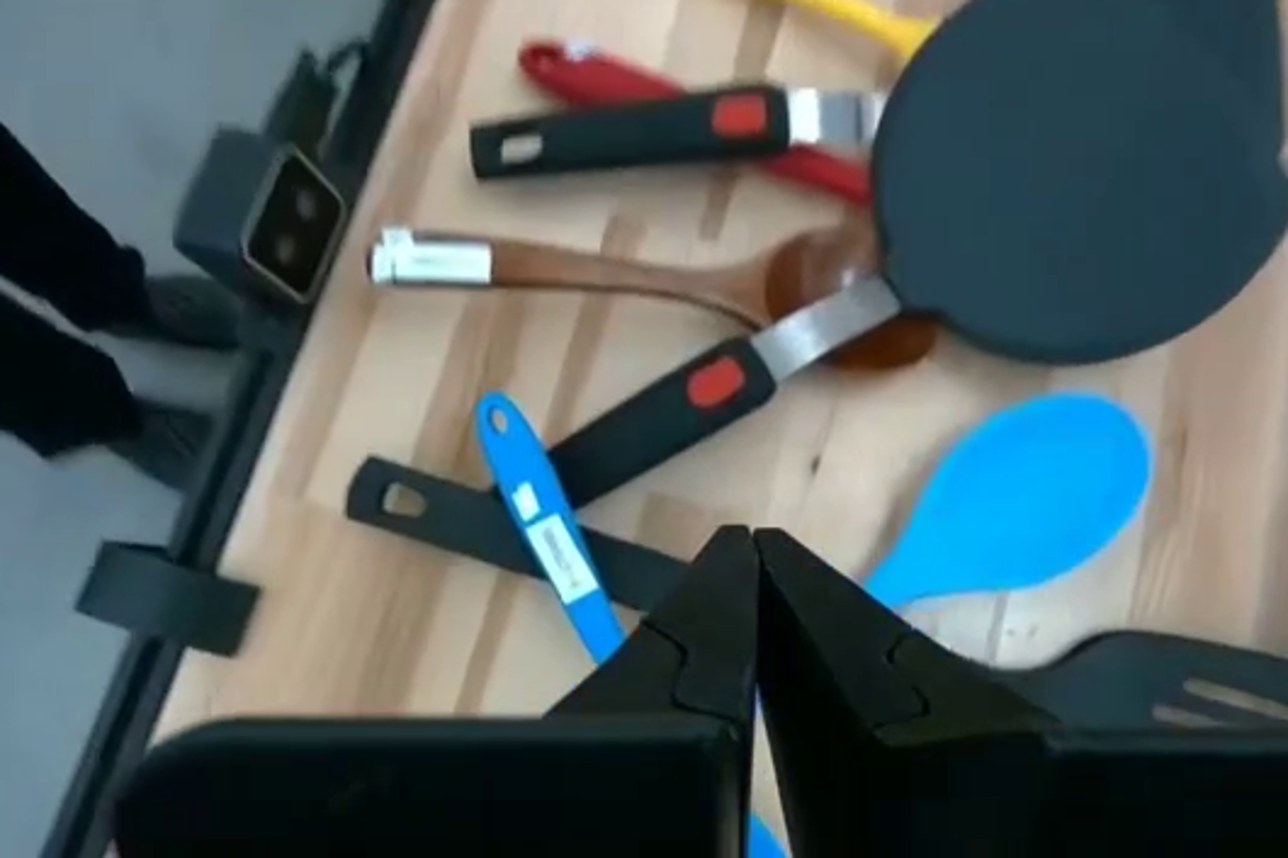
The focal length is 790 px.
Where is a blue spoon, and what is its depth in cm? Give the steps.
Position in the image: (1036, 484)
Endpoints: (929, 597), (1119, 406)
Apparent size = sqrt((1119 - 929)^2 + (597 - 406)^2) = 269 px
True size ≈ 9.5 cm
Distance from the camera = focal length * true size / apparent size = 790 * 9.5 / 269 = 27.9 cm
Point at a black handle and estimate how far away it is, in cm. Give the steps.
Position in the image: (718, 125)
Endpoints: (473, 143), (788, 118)
Apparent size = sqrt((788 - 473)^2 + (143 - 118)^2) = 316 px
True size ≈ 11.8 cm
Distance from the camera = focal length * true size / apparent size = 790 * 11.8 / 316 = 29.5 cm
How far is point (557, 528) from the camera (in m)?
0.24
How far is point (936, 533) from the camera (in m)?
0.27
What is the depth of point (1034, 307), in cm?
26.3
